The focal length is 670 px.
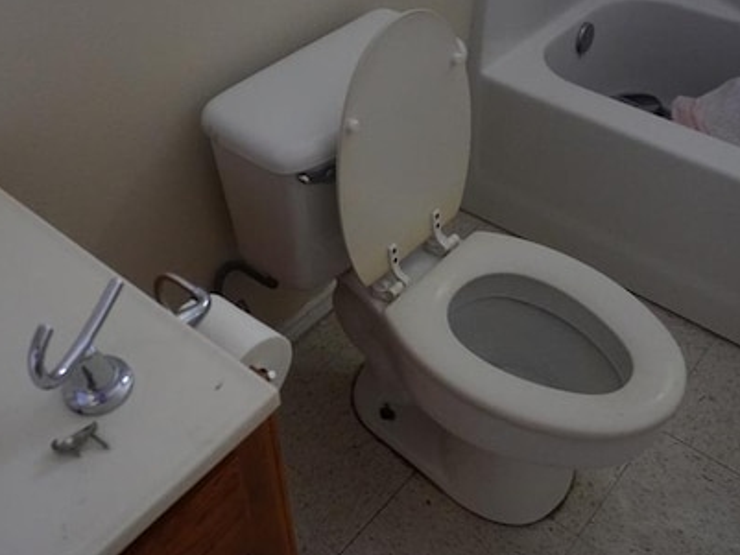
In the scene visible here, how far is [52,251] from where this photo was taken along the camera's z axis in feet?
2.05

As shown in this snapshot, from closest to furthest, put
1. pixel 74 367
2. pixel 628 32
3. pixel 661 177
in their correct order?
pixel 74 367 → pixel 661 177 → pixel 628 32

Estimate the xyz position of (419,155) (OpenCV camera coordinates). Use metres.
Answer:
(0.08, -0.20, 1.08)

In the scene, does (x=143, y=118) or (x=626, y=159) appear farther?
(x=626, y=159)

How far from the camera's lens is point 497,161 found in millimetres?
1741

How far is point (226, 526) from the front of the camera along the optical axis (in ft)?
1.87

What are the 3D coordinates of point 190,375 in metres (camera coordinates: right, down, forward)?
(-0.14, 0.08, 0.53)

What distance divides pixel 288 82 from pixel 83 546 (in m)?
0.76

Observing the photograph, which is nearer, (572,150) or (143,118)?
(143,118)

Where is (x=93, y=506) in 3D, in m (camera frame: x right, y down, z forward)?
(-0.19, 0.16, 0.46)

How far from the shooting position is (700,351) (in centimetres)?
159

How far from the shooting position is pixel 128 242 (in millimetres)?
1059

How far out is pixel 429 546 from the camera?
49.7 inches

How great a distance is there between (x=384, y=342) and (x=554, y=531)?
499 millimetres

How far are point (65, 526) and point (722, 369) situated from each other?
1482mm

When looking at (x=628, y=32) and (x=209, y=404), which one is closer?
(x=209, y=404)

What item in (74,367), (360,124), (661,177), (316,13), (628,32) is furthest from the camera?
(628,32)

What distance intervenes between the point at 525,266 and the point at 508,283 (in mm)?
46

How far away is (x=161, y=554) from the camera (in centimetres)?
51

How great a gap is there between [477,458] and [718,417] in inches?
22.3

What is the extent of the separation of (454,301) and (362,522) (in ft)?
1.53

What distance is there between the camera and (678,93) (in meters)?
1.99

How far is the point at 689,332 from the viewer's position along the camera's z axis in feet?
5.34
